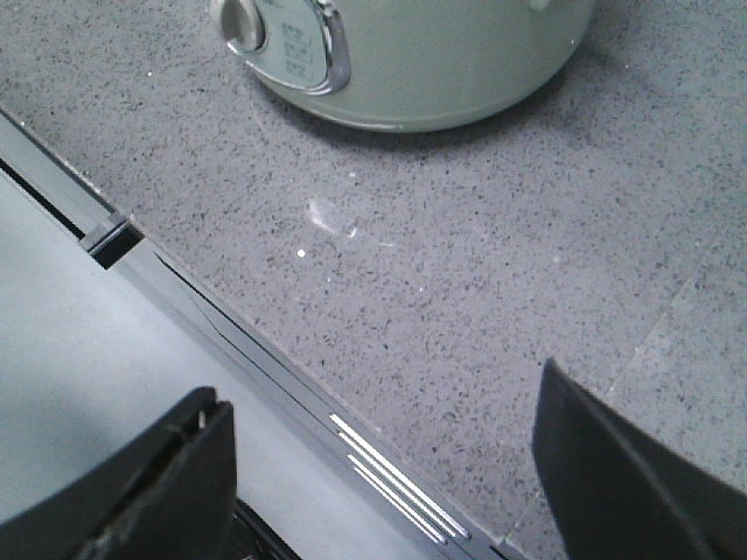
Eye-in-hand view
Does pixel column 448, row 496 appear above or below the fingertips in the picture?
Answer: In the picture, pixel column 448, row 496 is below the fingertips.
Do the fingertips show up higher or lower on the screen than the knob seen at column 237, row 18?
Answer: The fingertips are lower in the photo.
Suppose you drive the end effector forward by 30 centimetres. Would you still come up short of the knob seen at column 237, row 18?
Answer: no
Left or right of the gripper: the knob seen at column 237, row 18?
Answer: Left, that's it.
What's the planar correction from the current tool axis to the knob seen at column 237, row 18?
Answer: The gripper should go 7.3 centimetres left and 8.6 centimetres up.
